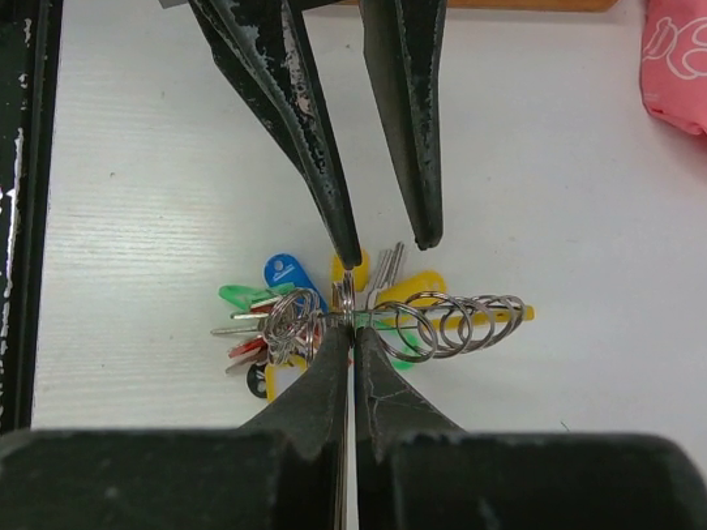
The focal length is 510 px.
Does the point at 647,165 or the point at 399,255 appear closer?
the point at 399,255

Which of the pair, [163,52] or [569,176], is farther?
[569,176]

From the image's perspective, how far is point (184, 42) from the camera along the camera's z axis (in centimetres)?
32.0

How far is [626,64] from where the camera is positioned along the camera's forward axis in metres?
0.382

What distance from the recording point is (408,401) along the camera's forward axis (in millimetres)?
90

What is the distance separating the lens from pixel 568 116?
14.25 inches

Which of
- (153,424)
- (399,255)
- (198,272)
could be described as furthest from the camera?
(399,255)

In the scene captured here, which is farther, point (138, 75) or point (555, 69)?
point (555, 69)

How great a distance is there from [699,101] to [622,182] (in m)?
0.069

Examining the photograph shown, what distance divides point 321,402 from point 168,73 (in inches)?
11.25

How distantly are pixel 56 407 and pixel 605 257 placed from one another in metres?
0.347

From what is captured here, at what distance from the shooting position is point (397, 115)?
115mm

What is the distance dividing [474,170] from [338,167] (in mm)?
242

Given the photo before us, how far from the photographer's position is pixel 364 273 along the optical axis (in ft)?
1.014

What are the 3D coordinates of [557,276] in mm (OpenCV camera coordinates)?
(135, 7, 334)

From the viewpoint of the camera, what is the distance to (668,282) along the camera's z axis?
0.349m

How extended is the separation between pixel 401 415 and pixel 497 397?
248mm

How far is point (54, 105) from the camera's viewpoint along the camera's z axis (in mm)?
297

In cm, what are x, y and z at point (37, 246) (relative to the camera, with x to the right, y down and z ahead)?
(-17.3, -1.0, 27.9)

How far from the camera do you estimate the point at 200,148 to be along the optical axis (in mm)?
308

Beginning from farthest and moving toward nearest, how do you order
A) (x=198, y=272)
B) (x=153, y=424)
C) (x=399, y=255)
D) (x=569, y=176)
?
(x=569, y=176) → (x=399, y=255) → (x=198, y=272) → (x=153, y=424)

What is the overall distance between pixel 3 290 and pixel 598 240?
363mm

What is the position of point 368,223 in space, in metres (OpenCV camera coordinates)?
(0.009, -0.025, 0.317)
